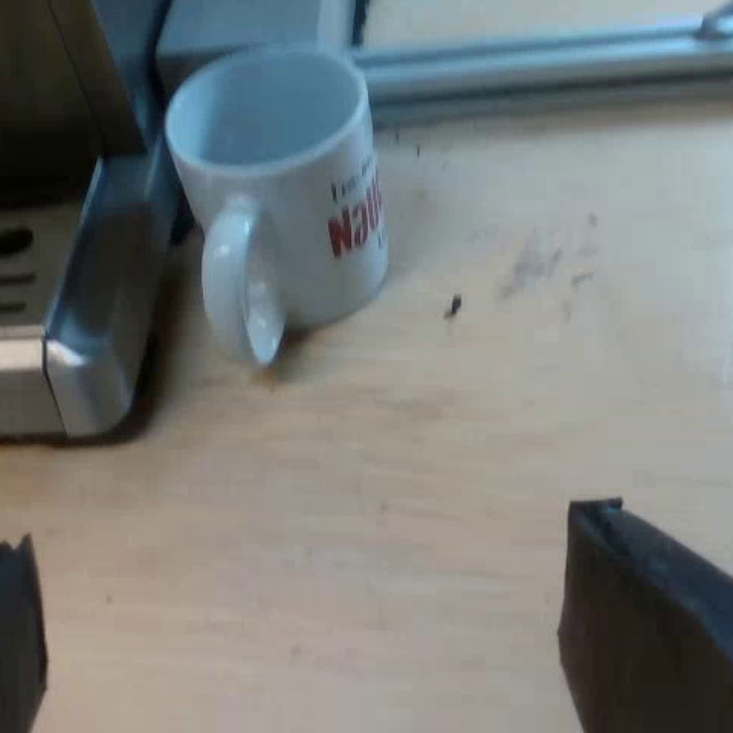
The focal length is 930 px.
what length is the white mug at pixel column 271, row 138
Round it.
About 12 cm.
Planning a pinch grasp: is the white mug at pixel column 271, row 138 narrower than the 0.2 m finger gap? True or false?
True.
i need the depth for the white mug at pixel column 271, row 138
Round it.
About 41 cm.
